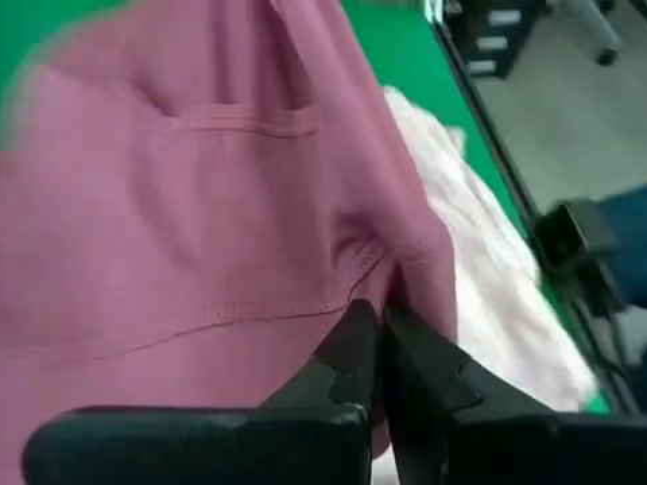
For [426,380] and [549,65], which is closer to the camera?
[426,380]

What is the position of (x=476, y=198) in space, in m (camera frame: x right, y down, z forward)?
(0.091, -0.026, 0.261)

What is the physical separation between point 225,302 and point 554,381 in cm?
16.2

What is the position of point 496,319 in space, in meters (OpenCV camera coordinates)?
(0.090, 0.040, 0.226)

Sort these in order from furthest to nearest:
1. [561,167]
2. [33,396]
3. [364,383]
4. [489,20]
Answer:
[561,167] → [489,20] → [33,396] → [364,383]

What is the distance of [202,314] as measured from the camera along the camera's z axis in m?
0.197

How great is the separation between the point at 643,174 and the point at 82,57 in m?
1.889

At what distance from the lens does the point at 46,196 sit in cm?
20.5

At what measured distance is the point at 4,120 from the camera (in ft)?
1.269

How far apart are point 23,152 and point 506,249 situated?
0.827ft

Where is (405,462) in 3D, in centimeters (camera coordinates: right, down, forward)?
(1.5, 4.0, 7.9)

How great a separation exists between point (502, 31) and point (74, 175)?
2.176 feet

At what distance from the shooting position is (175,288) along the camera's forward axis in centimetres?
19.9

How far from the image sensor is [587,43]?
1947mm

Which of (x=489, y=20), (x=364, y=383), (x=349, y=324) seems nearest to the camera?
(x=364, y=383)

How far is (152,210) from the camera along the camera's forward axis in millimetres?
202

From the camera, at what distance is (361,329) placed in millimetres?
87

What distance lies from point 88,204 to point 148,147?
38 mm

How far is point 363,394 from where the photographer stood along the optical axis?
0.063 m

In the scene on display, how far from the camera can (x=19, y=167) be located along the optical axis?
20.8cm

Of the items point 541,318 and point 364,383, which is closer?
point 364,383

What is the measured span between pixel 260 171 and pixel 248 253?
0.038m

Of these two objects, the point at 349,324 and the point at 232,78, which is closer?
the point at 349,324
